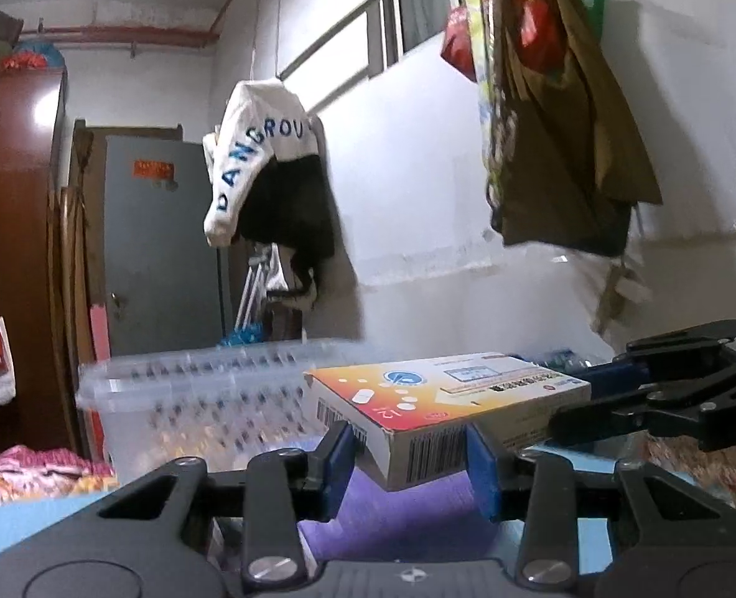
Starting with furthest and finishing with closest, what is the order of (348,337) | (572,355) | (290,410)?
(348,337) → (572,355) → (290,410)

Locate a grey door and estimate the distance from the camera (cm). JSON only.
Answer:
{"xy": [159, 245], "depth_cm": 265.6}

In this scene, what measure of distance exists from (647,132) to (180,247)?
2.645 m

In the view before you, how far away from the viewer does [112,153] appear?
2464mm

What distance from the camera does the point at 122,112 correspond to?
106.22 inches

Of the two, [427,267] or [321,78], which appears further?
[321,78]

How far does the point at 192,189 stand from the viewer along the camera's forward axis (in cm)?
278.7

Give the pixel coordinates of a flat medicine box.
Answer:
[445, 389]

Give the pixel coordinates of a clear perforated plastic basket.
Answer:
(191, 401)

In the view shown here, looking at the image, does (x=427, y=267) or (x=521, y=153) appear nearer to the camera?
(x=521, y=153)

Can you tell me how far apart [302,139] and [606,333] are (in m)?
1.310

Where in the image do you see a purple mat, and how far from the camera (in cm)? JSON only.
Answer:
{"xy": [402, 513], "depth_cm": 22.0}

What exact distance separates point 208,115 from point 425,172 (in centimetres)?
238.2

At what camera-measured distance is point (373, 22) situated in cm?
144.8

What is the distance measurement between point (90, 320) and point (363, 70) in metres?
2.121

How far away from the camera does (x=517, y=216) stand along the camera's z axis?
0.728 m

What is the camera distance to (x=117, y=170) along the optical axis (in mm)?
2486

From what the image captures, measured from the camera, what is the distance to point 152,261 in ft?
8.627

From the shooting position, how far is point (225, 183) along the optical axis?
1388 millimetres

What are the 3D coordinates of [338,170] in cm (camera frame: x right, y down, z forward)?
(-11.2, -46.4, 162.9)

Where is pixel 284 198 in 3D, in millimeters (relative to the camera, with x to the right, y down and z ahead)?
(-289, -342, 1546)
